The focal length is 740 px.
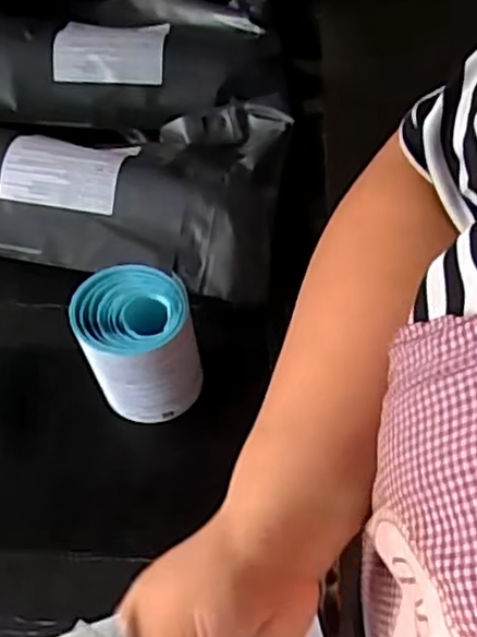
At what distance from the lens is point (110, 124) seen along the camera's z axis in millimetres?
693

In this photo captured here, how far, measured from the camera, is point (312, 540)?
34.3 centimetres

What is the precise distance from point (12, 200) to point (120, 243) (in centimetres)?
10.2

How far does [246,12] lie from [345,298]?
45.8 cm

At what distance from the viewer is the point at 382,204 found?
377mm

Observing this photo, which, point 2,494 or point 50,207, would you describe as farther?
point 50,207

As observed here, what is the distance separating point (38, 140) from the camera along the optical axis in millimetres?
640

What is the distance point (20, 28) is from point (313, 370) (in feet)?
1.74

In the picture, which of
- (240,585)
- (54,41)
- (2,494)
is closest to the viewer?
(240,585)

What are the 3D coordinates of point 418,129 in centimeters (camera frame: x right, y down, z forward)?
(8.9, -9.3, 36.4)

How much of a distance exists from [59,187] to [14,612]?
330mm

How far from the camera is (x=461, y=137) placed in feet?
1.14

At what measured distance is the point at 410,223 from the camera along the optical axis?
0.36 m

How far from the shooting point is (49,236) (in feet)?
2.04

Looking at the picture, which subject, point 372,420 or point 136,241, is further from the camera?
point 136,241

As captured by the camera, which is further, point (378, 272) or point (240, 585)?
point (378, 272)

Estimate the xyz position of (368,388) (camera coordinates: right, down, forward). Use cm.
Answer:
(6.1, 3.3, 34.5)

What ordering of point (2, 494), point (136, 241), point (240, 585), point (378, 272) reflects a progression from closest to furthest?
point (240, 585) < point (378, 272) < point (2, 494) < point (136, 241)

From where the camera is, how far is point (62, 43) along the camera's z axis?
699 millimetres

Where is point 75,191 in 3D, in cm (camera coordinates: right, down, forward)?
(-13.5, -10.6, 61.5)

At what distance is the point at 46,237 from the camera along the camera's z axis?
2.036 feet

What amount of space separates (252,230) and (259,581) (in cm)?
32.7

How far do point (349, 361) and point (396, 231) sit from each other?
0.07 meters
